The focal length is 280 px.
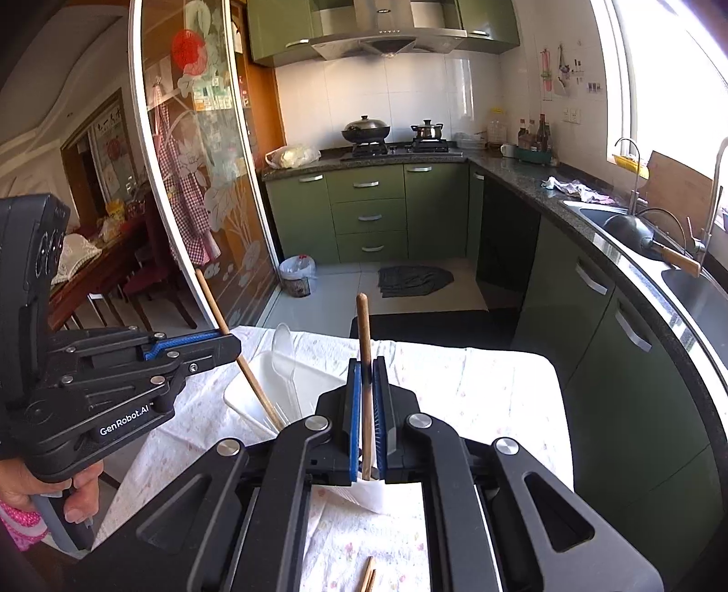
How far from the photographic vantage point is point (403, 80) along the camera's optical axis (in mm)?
1574

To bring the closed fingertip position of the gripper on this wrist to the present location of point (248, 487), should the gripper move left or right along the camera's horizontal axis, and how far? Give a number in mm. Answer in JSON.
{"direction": "left", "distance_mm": 32}

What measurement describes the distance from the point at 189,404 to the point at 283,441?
1.349 feet

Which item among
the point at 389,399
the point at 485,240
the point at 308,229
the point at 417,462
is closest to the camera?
the point at 417,462

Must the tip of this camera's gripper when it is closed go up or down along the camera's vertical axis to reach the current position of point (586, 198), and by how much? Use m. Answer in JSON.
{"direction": "up", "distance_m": 0.395}

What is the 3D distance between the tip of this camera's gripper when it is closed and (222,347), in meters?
0.088

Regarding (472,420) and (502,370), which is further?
(502,370)

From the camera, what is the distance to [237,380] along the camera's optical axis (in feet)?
0.678

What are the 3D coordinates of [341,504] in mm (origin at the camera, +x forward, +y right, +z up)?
(244, -22, -220)

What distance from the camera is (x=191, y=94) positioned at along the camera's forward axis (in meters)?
0.832

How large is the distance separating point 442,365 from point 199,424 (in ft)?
1.226

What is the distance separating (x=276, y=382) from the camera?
22.8 centimetres

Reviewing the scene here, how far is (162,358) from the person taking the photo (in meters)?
0.113

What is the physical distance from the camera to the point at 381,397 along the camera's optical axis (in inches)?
3.67

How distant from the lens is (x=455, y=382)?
36.0cm

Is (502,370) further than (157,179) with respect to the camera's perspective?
No

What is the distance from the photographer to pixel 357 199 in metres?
1.644

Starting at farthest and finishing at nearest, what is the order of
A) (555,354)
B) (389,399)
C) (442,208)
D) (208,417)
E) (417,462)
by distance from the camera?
1. (442,208)
2. (555,354)
3. (208,417)
4. (389,399)
5. (417,462)

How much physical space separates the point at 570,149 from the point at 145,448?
6.473 ft

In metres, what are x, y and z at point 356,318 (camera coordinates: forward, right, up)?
(1.598, -0.031, -0.104)

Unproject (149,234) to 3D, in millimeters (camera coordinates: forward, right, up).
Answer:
(1269, -1251, 391)

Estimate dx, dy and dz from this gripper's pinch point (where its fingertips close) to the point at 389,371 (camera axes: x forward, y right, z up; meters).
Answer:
(0.262, 0.039, -0.064)

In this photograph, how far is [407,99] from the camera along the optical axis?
1667mm

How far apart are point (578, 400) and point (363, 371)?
2.432 ft

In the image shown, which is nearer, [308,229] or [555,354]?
[555,354]

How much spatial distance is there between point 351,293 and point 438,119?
1.460m

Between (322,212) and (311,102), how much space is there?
3.124ft
